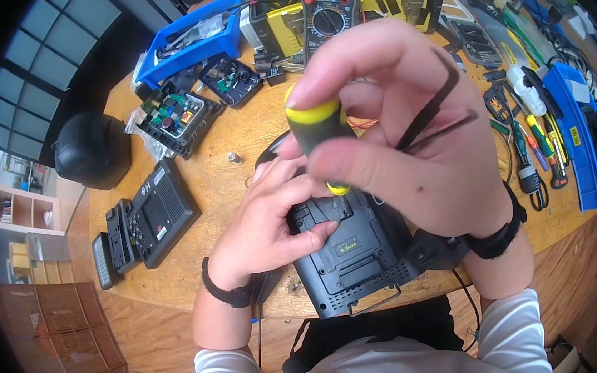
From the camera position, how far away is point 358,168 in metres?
0.08

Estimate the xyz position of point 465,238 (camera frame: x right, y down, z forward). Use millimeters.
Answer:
(126, 39, 128)

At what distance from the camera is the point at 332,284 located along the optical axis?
21.0 cm

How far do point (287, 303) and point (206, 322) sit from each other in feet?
0.42

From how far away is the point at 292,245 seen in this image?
0.20 m

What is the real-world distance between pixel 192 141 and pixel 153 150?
0.416ft

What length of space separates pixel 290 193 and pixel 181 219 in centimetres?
24.8

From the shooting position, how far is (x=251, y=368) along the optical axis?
0.799 feet

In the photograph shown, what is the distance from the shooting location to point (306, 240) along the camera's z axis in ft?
0.65

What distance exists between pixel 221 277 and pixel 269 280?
77 mm

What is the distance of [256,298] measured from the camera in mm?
284

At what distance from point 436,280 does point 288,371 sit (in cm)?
39.3

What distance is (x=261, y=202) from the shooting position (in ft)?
0.65

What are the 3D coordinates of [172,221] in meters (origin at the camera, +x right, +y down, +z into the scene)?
(-0.229, 0.060, 0.348)

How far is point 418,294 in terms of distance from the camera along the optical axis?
261 millimetres

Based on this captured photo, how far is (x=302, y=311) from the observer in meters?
0.30

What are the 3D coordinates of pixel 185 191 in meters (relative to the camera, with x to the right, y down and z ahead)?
(-0.209, 0.008, 0.369)
